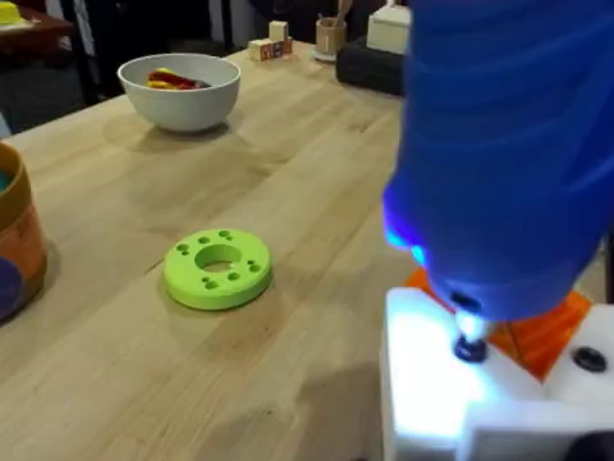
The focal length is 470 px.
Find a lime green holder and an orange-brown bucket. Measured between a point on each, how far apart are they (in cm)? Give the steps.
Lime green holder: pixel (210, 290), depth ≈ 36.5 cm
Orange-brown bucket: pixel (3, 258), depth ≈ 32.0 cm
Offset across the image ≈ 13.0 cm
Depth offset = 36.5 - 32.0 = 4.5 cm
Distance = √(offset across the image² + depth offset²) = √(13.0² + 4.5²) = 13.8 cm
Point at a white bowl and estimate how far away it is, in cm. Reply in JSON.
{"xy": [179, 109], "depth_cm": 56.9}
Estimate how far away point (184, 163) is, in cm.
56.0
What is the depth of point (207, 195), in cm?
51.0
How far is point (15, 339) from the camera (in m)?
0.335
